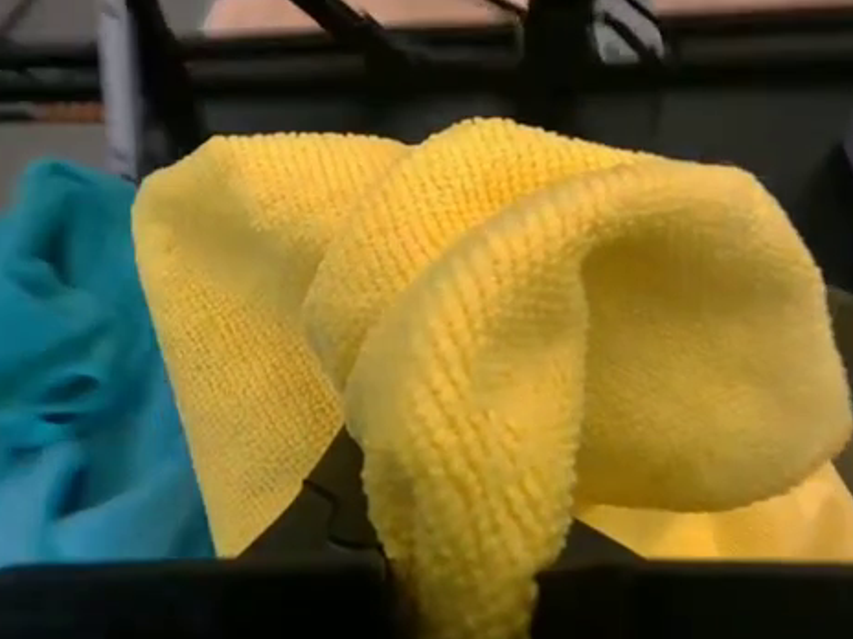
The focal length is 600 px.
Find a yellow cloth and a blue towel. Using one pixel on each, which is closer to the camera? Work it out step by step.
Yellow cloth: at (513, 294), depth ≈ 7.1 cm
Blue towel: at (32, 472), depth ≈ 22.8 cm
Comparison: 7.1 < 22.8
Closer: yellow cloth
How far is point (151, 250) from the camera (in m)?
0.130
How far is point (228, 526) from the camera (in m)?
0.115
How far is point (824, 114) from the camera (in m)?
0.459
